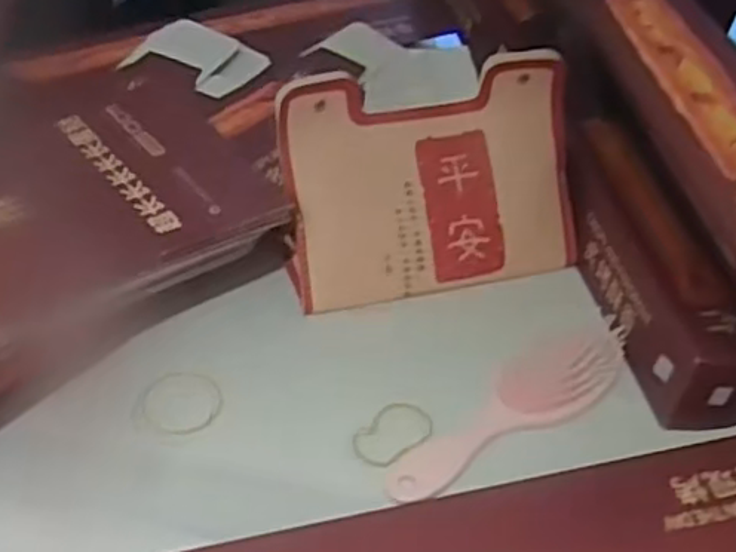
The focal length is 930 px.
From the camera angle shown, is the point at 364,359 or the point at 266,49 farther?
the point at 266,49

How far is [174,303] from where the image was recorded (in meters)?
0.590

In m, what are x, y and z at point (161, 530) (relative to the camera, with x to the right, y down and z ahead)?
(-0.104, 0.128, 0.468)

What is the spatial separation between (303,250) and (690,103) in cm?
24.4

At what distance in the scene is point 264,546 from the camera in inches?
18.22

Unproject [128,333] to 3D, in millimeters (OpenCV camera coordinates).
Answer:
(-146, 35, 567)

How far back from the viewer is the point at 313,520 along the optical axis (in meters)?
0.477

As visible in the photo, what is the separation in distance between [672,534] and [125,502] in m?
0.283

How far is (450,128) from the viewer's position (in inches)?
24.17

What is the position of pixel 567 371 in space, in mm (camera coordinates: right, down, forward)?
(119, 57, 555)

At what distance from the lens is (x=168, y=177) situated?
0.563 m

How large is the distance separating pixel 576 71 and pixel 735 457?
1.035 ft

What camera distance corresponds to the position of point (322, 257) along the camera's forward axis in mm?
591

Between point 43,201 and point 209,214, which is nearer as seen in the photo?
point 209,214

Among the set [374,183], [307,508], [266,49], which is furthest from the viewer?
[266,49]

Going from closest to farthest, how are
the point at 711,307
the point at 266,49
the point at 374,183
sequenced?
the point at 711,307 → the point at 374,183 → the point at 266,49

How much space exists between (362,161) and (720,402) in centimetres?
26.0

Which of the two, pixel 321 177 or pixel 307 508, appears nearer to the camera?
pixel 307 508

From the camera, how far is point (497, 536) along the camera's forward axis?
1.560ft

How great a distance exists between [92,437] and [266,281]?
15.8cm

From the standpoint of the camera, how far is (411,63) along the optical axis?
0.602m

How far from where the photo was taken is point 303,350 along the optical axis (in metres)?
0.567

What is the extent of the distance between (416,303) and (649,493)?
187 millimetres
